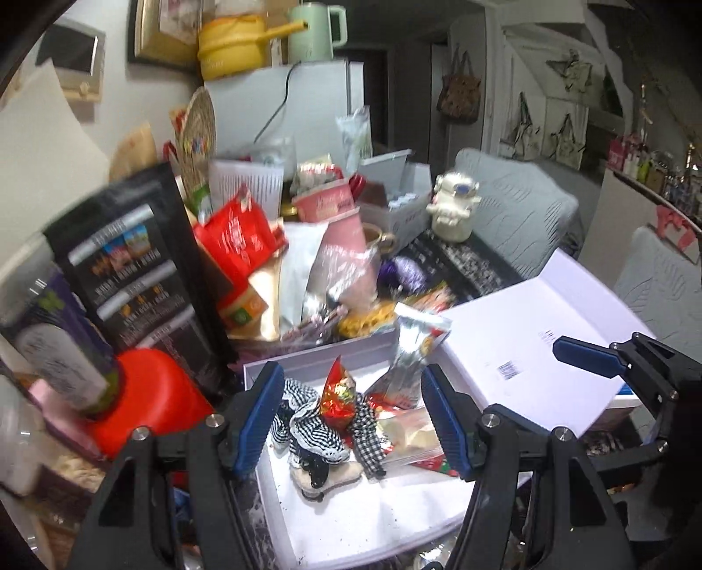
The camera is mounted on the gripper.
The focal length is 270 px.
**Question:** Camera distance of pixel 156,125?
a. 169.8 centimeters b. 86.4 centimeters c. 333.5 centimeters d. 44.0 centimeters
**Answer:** d.

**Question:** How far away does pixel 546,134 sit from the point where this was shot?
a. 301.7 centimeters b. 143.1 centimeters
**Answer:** b.

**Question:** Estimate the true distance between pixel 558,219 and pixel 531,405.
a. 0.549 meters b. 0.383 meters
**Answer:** b.

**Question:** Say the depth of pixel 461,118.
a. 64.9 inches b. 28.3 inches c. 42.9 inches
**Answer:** a.

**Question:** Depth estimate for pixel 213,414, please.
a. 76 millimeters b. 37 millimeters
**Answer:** a.

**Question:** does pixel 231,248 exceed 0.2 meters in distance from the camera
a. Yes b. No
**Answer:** a.

